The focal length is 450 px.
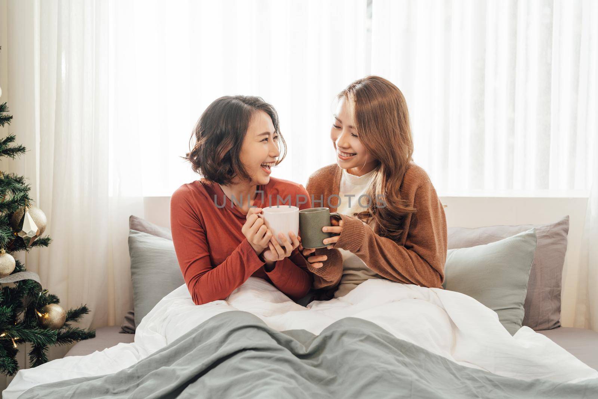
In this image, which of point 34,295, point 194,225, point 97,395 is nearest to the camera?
point 97,395

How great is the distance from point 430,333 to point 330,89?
1.29 m

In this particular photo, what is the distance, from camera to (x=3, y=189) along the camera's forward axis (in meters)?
1.59

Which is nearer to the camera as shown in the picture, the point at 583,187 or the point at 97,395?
the point at 97,395

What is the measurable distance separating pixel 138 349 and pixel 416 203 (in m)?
0.98

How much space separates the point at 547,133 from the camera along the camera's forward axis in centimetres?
210

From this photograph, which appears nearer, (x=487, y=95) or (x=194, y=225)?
(x=194, y=225)

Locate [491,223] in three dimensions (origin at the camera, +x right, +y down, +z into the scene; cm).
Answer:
(90, 11, 210)

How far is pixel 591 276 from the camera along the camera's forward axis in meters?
2.07

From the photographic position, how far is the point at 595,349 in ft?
5.36

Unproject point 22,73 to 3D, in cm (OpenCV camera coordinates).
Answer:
(-117, -53, 191)

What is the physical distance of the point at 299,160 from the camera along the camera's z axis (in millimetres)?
2170

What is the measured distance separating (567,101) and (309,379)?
1.83 m

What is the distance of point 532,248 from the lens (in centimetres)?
174

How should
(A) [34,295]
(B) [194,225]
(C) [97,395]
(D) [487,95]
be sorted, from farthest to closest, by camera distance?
(D) [487,95] > (A) [34,295] > (B) [194,225] > (C) [97,395]

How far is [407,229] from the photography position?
150cm

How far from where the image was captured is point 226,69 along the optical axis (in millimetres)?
2117

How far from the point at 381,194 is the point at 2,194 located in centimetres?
132

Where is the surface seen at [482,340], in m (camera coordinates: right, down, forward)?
(0.50, 0.38, 1.21)

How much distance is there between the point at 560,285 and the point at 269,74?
1.57 meters

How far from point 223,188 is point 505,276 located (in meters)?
1.09

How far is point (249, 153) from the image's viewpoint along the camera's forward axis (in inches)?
56.2
